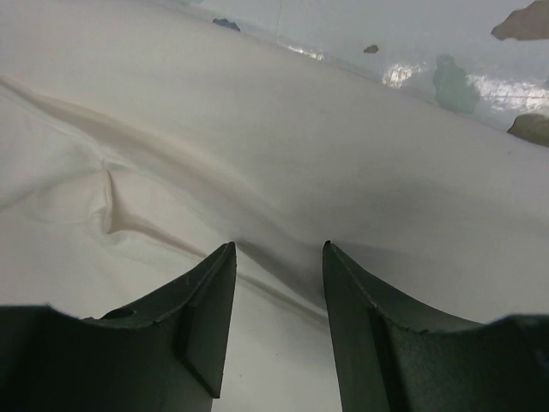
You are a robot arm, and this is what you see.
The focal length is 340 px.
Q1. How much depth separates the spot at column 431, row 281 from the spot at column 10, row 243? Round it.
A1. 4 inches, approximately.

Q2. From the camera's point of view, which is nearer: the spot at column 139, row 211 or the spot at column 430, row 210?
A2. That would be the spot at column 430, row 210.

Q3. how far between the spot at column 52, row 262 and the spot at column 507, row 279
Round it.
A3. ~10 inches

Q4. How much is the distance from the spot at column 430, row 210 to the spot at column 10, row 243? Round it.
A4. Around 11 inches.

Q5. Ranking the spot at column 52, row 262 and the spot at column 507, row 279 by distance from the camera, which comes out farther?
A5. The spot at column 52, row 262 is the more distant one.

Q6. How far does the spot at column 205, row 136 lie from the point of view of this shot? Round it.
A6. Around 6 inches.

